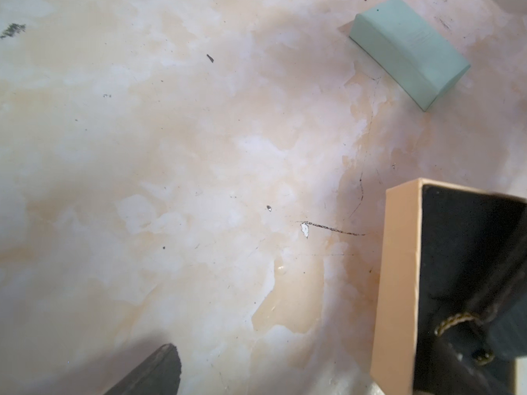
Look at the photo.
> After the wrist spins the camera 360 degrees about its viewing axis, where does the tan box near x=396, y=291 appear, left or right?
right
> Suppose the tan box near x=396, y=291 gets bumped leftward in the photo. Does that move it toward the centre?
yes
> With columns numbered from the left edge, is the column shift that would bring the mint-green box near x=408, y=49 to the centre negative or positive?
negative
